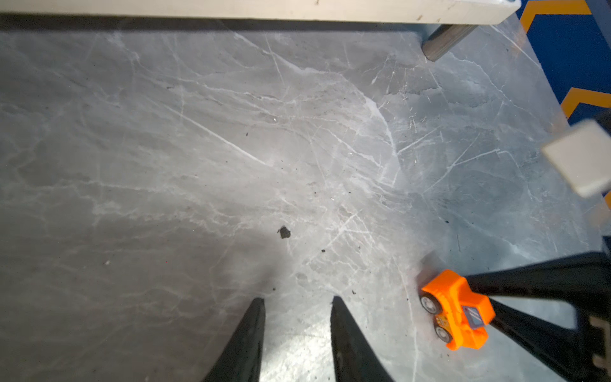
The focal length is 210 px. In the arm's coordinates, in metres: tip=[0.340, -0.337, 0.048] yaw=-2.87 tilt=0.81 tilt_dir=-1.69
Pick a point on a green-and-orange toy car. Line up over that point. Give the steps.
Green-and-orange toy car: at (463, 311)
Going straight down, the gripper lands at: (275, 296)
Error right in the image ≈ 0.120 m
Error up in the image ≈ -0.013 m
Image right, in the arm's axes = (cos(yaw), sin(yaw)) = (cos(-2.87), sin(-2.87)) = (-0.963, -0.268)
Image up, in the arm's axes = (-sin(yaw), cos(yaw)) = (0.268, -0.963)
Move = error right · image right + error up · image up = 0.120 · (-0.963, -0.268) + (-0.013) · (0.268, -0.963) = (-0.119, -0.020) m
New position = tip + move = (0.340, -0.337) + (-0.119, -0.020) = (0.221, -0.357) m
Distance to move = √((-0.119)² + (-0.020)²) = 0.121 m
Lined up before moving (within 0.02 m)? 0.121 ≥ 0.02, so no
